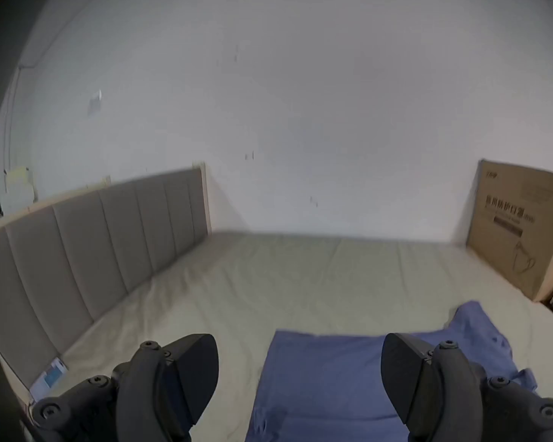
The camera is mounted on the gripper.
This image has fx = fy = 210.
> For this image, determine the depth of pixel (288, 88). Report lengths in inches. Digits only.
36.8
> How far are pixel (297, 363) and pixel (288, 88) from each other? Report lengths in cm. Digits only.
110.0
